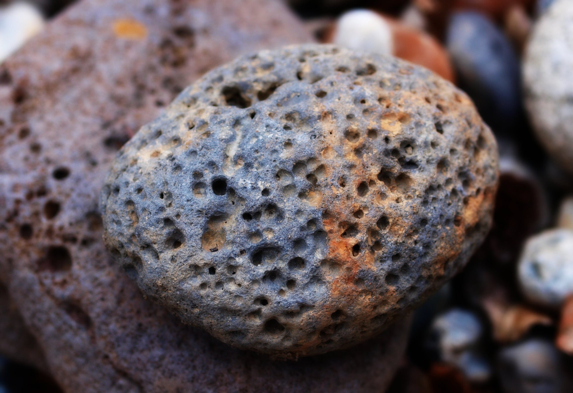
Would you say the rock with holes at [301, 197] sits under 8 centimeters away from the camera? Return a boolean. false
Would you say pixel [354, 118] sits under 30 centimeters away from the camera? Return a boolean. true
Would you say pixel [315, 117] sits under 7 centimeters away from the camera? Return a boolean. false
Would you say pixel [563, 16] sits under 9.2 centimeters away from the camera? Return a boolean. false
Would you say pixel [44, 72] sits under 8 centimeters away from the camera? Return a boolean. false
